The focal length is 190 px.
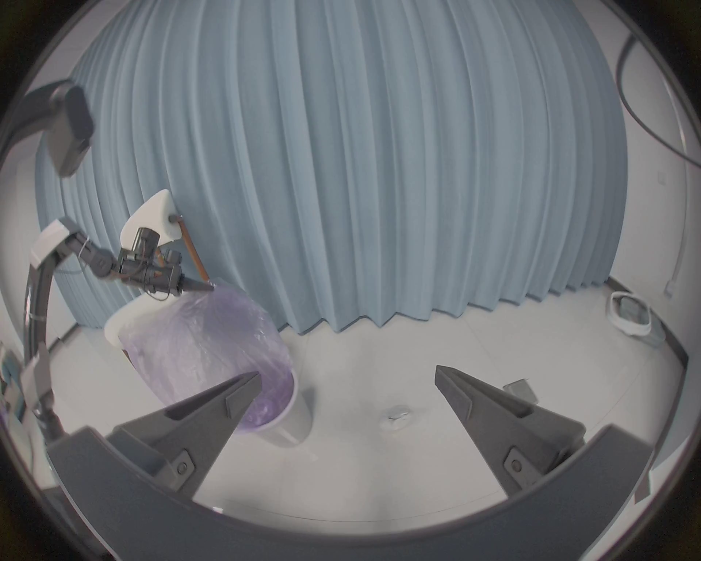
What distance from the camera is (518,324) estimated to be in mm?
707

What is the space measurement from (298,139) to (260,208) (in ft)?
0.88

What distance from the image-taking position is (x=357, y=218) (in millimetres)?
704

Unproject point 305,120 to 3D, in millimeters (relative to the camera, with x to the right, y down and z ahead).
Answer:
(-138, -500, 466)

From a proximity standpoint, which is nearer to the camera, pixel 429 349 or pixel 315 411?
pixel 315 411

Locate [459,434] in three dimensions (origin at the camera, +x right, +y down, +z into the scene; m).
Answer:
(0.334, 0.464, 0.418)

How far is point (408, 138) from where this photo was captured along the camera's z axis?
1.723 feet

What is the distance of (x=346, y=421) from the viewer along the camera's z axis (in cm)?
52.7

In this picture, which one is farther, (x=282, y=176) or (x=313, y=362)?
(x=313, y=362)

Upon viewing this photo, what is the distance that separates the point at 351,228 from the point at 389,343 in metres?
0.51

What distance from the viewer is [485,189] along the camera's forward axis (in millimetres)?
565

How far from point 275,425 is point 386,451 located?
33.1cm

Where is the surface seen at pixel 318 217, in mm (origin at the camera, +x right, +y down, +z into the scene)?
(-107, -220, 621)

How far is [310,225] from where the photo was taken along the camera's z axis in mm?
671

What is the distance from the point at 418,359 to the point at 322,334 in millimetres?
463

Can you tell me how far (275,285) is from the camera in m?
0.84

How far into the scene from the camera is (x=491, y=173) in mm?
532

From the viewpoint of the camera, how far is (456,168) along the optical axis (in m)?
0.55

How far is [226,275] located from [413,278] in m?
0.86

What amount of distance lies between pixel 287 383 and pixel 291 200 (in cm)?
61.8

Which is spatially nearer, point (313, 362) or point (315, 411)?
point (315, 411)
